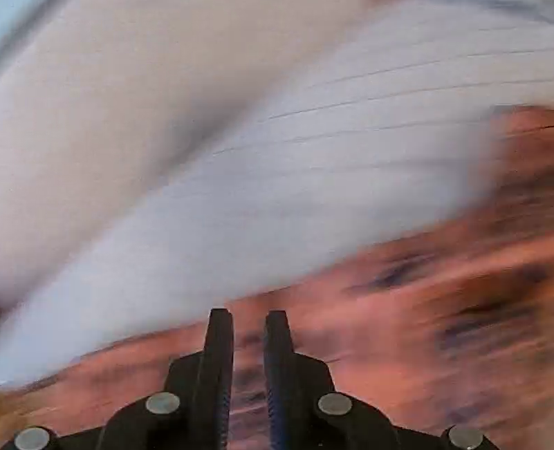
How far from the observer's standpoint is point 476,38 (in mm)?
343

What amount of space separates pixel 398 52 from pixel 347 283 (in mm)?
256

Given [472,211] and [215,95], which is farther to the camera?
[215,95]

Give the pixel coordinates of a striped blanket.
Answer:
(477, 343)

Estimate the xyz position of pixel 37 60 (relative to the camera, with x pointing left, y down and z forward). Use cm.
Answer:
(30.1, -20.8, 44.9)

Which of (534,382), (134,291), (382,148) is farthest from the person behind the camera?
(134,291)

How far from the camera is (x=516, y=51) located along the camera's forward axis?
11.94 inches

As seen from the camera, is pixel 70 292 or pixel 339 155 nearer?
pixel 339 155

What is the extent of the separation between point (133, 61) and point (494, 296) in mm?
423

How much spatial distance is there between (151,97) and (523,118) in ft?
1.221

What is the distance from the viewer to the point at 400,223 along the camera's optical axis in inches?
10.96

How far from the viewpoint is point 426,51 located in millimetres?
371

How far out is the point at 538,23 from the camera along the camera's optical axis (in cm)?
30.5

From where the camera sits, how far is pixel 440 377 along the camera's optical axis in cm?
20.5

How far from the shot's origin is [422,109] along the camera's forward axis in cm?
33.1

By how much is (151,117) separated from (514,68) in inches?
14.63

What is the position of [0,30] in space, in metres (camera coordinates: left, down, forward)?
(0.382, -0.270, 0.457)

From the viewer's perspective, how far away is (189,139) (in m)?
0.465
